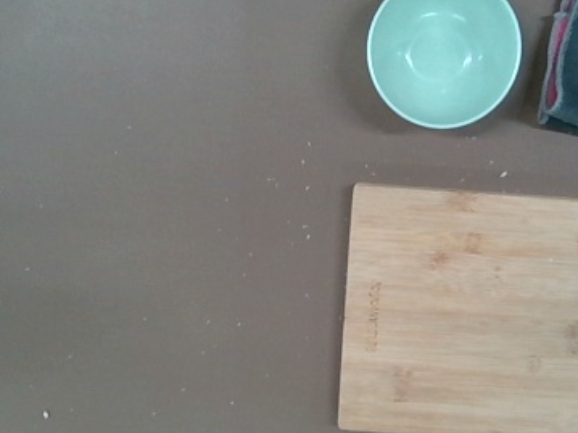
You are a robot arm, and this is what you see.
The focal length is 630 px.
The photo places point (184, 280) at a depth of 59.7 centimetres.
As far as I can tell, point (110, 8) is 55.6 centimetres from the camera.
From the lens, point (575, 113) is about 47.8 centimetres away.
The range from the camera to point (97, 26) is 56.1 centimetres.
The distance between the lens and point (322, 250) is 57.3 centimetres.
